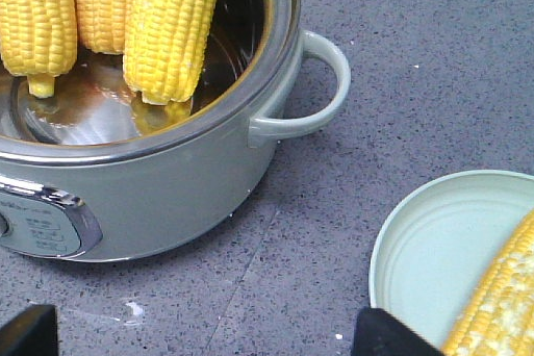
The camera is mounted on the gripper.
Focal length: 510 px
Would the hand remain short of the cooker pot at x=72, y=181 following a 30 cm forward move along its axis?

Nope

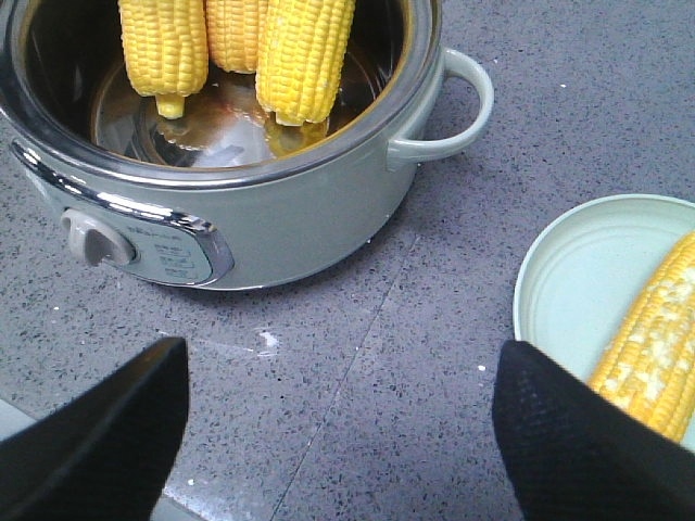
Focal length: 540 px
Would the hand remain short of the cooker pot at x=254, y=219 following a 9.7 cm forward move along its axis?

Yep

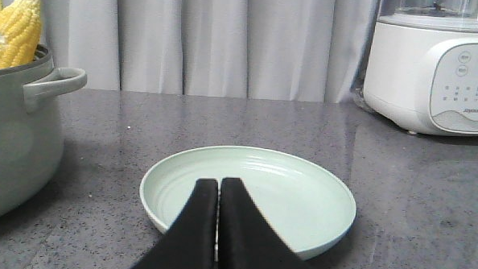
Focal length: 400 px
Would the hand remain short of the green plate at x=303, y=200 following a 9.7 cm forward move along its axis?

Yep

